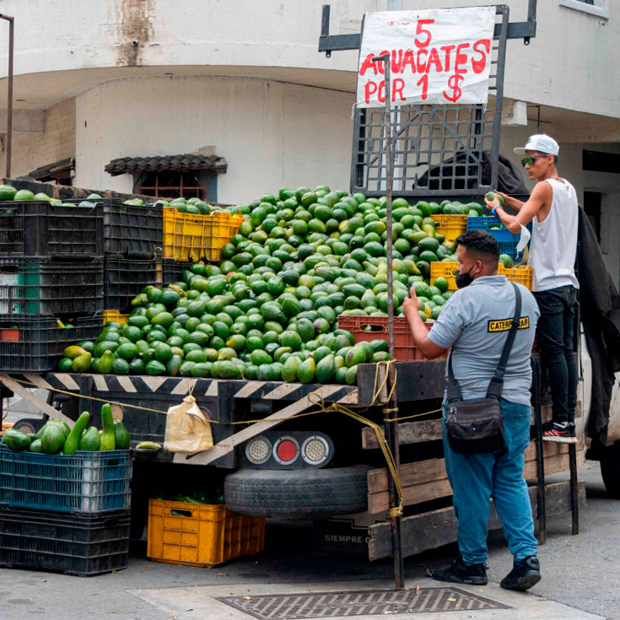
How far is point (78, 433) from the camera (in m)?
6.309
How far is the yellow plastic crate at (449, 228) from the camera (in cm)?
773.4
